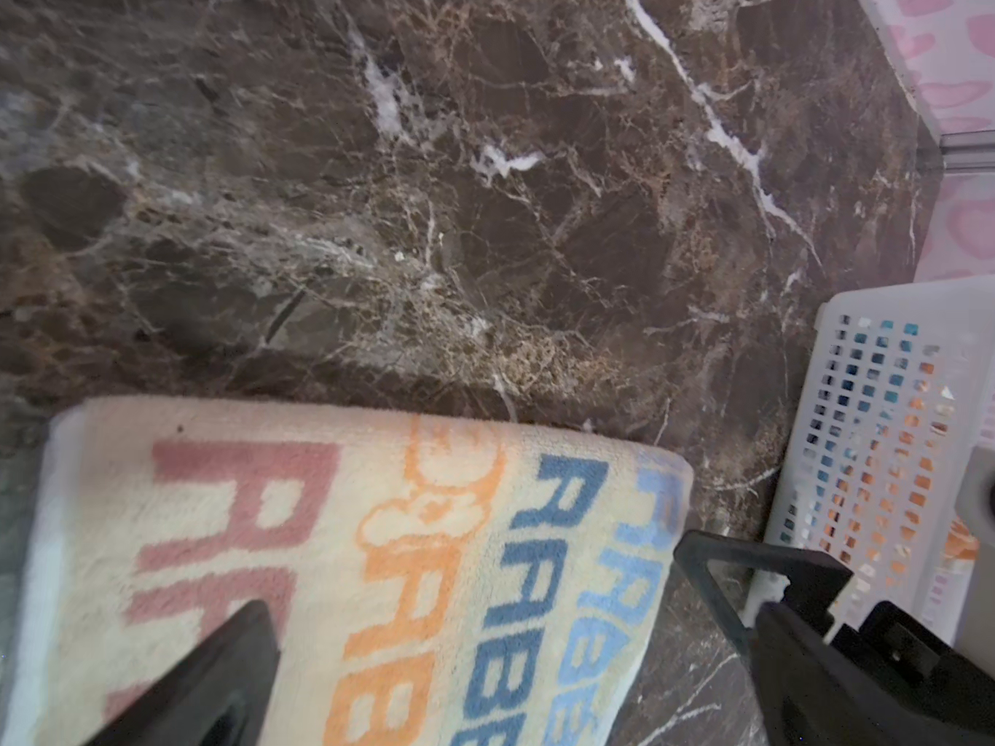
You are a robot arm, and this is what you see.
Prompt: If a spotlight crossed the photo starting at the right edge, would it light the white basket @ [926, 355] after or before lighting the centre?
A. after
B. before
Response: B. before

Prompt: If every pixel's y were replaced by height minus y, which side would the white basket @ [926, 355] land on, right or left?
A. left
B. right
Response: B. right

